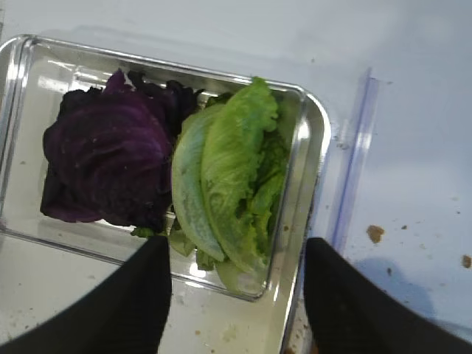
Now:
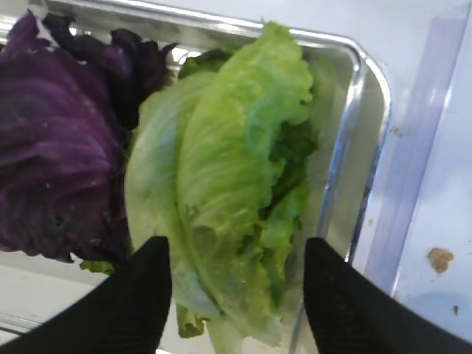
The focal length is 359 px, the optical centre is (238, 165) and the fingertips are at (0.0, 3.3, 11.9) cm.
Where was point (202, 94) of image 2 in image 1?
[218, 115]
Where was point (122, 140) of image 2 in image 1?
[171, 141]
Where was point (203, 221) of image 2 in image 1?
[216, 190]
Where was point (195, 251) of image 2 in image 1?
[210, 211]
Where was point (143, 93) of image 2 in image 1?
[183, 116]
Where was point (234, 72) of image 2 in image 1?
[235, 101]
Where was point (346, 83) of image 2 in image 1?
[300, 111]
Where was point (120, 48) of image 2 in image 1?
[172, 90]
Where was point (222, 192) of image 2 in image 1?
[227, 169]
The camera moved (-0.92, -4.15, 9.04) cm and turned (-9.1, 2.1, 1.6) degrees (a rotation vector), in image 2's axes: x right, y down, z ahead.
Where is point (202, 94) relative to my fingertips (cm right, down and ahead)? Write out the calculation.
Same point in image 1: (218, 115)
Lens distortion: small
Corrected for the turn = (218, 115) rotated by (9.1, -2.1, -1.6) degrees = (202, 56)
Parallax in y = 56 - 94 = -38 px
Pixels from centre = 56 - 165 = -109 px
Depth = (focal length × move down - pixels from centre × move ahead) / parallax = (359 × (-4.15) - (-109) × 9.04) / (-38) = (-1489.85 - (-985.36)) / (-38) = -504.49 / (-38) = 13.3 cm
Right of the camera = (x - centre x) × depth / focal length = (202 - 238) × 13.3 / 359 = -1.3 cm
Down from the camera = (y - centre y) × depth / focal length = (94 - 165) × 13.3 / 359 = -2.6 cm
From the fingertips = (right, down, depth) - fingertips = (-1.3, -2.6, 13.3) - (0.0, 3.3, 11.9) = (-1.3, -5.9, 1.4) cm
Would the fingertips close on that exact spot? no
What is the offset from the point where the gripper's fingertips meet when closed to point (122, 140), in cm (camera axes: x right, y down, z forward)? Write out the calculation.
Same point in image 1: (171, 141)
Lens distortion: small
Corrected for the turn = (171, 141) rotated by (9.1, -2.1, -1.6) degrees = (154, 84)
Parallax in y = 84 - 140 = -56 px
Pixels from centre = 84 - 165 = -81 px
Depth = (focal length × move down - pixels from centre × move ahead) / parallax = (359 × (-4.15) - (-81) × 9.04) / (-56) = (-1489.85 - (-732.24)) / (-56) = -757.61 / (-56) = 13.5 cm
Right of the camera = (x - centre x) × depth / focal length = (122 - 238) × 13.5 / 359 = -4.4 cm
Down from the camera = (y - centre y) × depth / focal length = (140 - 165) × 13.5 / 359 = -0.9 cm
From the fingertips = (right, down, depth) - fingertips = (-4.4, -0.9, 13.5) - (0.0, 3.3, 11.9) = (-4.4, -4.2, 1.6) cm
Would the fingertips close on that exact spot? no
